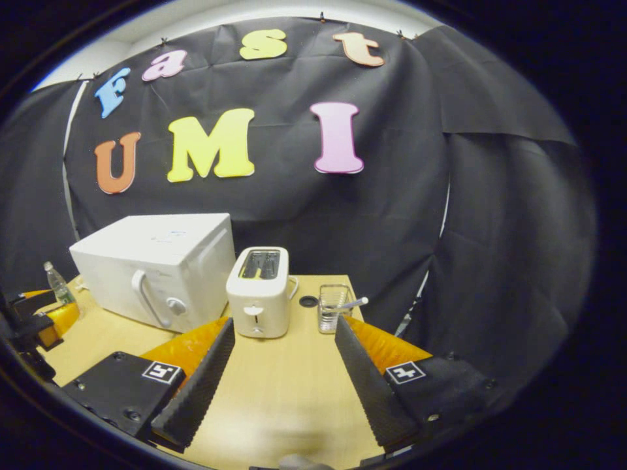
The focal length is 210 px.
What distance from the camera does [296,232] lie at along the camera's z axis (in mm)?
773

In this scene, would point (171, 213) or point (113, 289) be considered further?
point (171, 213)

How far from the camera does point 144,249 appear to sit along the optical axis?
1.068 ft

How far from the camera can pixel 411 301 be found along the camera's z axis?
96.0 centimetres

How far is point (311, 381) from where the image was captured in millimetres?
324

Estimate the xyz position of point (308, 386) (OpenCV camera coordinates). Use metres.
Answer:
(0.007, 0.336, 0.311)

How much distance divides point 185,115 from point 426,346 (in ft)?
5.154

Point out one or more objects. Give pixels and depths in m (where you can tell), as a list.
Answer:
- clear holder [334, 307]
- toaster [260, 291]: 0.385 m

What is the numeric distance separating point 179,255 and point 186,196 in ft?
1.648

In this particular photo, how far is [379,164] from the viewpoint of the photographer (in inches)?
27.70

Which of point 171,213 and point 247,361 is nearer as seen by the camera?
point 247,361

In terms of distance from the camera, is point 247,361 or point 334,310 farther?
point 334,310

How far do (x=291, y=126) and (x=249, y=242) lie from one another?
0.521 m

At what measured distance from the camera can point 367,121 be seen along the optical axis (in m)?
0.642

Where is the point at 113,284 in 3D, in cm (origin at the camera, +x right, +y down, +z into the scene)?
(-47.9, 13.8, 31.9)

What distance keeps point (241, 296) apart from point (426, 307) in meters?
0.894

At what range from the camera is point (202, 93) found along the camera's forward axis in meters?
0.563

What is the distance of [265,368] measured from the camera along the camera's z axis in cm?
34.8
